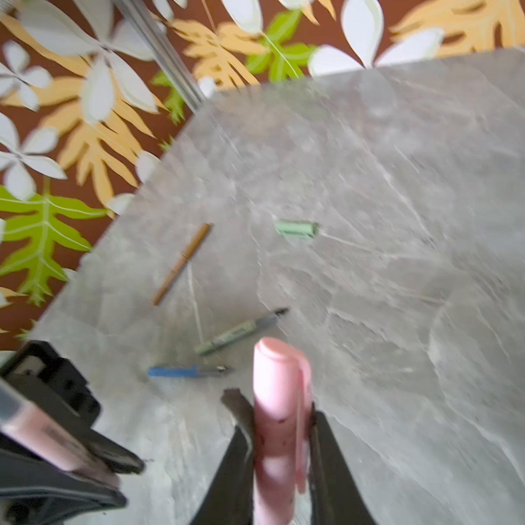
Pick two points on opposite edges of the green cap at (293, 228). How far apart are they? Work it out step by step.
Physical span ≈ 5.8 cm
Endpoints: (275, 228), (319, 230)
Span in the image = √((319 − 275)² + (230 − 228)²) = 44 px
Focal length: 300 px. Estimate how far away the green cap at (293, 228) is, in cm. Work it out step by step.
Distance = focal length × physical span ÷ span in the image = 300 × 5.8 ÷ 44 = 39.5 cm
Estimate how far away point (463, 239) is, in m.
0.276
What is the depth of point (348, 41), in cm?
47.1
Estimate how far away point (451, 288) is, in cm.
26.1
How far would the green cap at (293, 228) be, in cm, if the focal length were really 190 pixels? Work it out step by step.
Distance = focal length × physical span ÷ span in the image = 190 × 5.8 ÷ 44 = 25.0 cm
